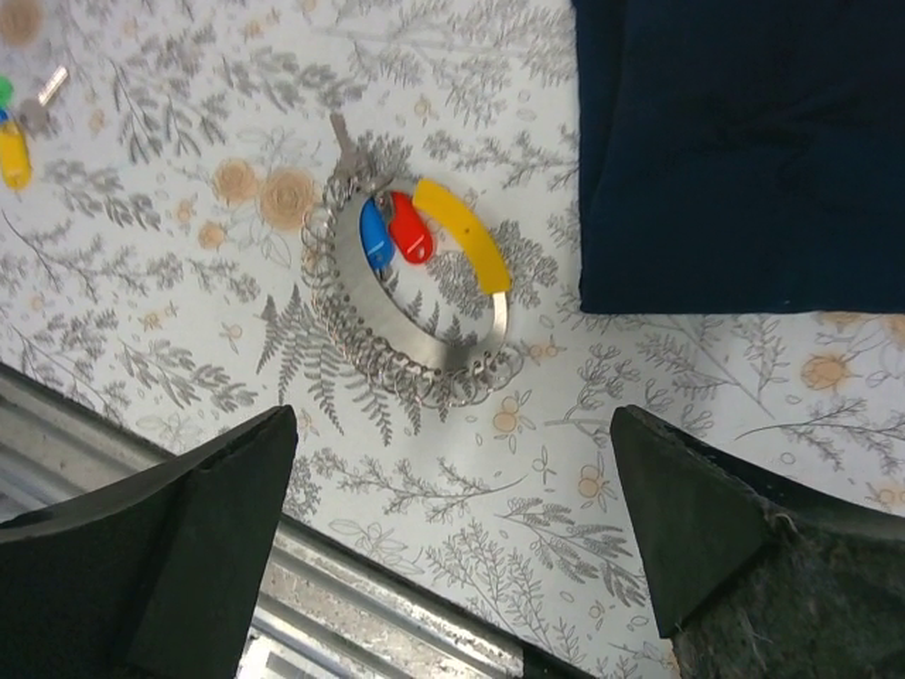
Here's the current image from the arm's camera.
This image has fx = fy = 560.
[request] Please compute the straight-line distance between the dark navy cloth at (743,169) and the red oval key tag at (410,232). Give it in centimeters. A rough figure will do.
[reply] Approximately 17 cm.
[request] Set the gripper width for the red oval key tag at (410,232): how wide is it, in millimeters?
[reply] I'd say 21 mm.
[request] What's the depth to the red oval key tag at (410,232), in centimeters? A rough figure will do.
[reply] The red oval key tag at (410,232) sits about 32 cm away.
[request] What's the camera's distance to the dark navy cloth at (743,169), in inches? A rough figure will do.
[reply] Estimated at 10 in.
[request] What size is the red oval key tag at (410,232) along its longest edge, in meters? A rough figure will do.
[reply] 0.04 m.
